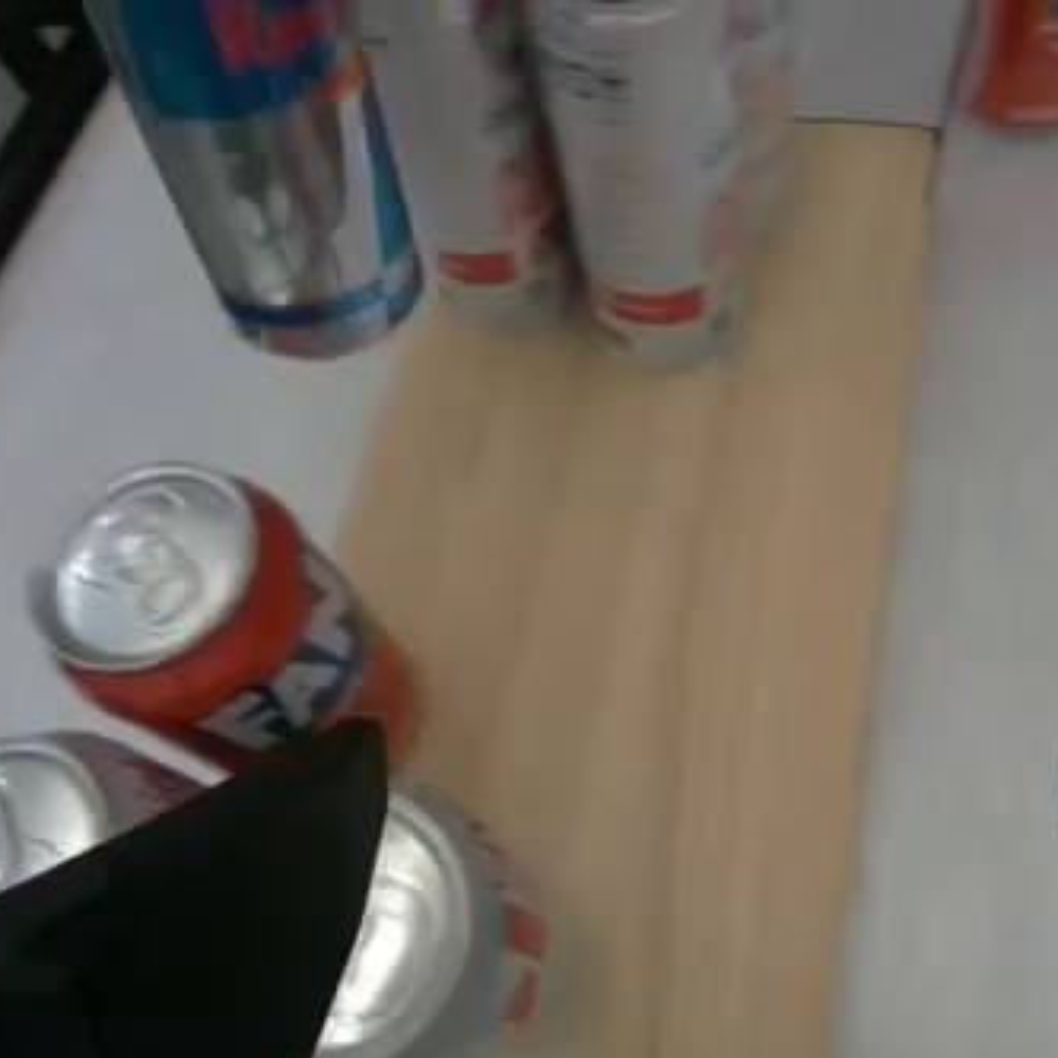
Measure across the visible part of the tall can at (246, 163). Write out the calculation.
Real span: about 5.1 cm
Endpoints: (173, 197), (376, 105)
Apparent span = sqrt((376 - 173)^2 + (197 - 105)^2) = 223 px
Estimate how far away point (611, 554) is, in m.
0.361
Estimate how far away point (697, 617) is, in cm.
34.8
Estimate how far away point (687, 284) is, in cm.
34.7
